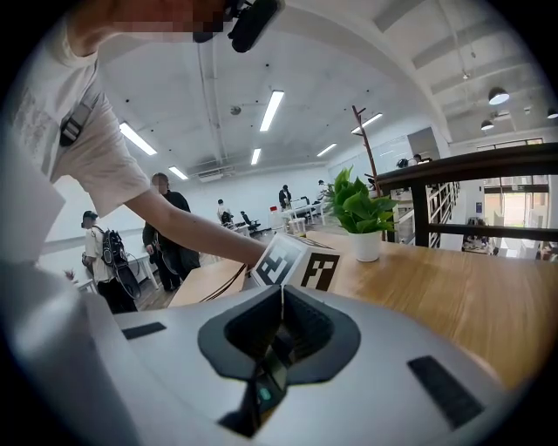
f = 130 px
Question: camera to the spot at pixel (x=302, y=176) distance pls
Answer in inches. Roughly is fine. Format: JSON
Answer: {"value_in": 248}

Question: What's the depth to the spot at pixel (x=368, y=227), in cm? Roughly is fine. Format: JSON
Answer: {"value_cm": 33}

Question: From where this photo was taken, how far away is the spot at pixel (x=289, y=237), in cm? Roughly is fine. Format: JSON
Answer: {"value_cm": 18}

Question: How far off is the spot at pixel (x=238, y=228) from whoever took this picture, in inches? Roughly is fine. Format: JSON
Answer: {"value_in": 104}

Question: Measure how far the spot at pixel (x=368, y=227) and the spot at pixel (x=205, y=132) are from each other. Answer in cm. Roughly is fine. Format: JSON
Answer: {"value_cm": 434}

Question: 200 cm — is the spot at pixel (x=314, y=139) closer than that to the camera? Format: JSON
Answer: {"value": false}

